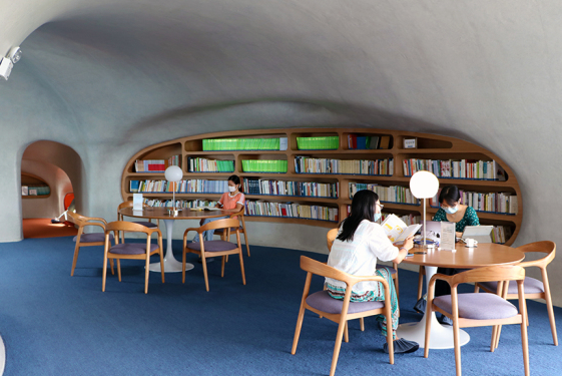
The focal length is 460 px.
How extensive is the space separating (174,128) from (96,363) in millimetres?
6136

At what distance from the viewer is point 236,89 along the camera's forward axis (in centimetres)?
712

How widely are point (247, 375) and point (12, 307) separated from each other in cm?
298

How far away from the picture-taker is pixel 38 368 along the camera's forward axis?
3.33 meters

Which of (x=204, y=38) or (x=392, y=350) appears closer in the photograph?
(x=392, y=350)

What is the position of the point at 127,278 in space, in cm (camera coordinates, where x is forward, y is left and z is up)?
(593, 196, -115)

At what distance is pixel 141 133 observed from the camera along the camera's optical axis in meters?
9.21

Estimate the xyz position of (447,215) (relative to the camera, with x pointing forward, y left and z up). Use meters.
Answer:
(4.64, -1.68, -0.27)

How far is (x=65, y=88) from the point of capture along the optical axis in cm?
821

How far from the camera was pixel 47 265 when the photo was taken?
6788 millimetres

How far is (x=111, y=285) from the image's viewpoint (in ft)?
18.3

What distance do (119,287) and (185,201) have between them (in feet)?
13.1

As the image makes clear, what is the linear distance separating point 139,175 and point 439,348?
7478 mm

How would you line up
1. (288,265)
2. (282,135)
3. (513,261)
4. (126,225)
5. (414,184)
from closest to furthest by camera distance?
(513,261)
(414,184)
(126,225)
(288,265)
(282,135)

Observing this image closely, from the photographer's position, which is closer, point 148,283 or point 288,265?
point 148,283

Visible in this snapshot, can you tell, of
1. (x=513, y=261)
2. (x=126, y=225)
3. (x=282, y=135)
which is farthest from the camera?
(x=282, y=135)

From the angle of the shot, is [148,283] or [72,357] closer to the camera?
[72,357]

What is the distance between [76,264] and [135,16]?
372cm

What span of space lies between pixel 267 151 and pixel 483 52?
4750 mm

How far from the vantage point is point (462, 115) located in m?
4.96

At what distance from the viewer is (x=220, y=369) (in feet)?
10.8

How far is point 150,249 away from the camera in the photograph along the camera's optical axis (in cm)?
549

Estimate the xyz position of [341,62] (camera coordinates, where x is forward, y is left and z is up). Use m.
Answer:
(5.30, -0.69, 1.44)
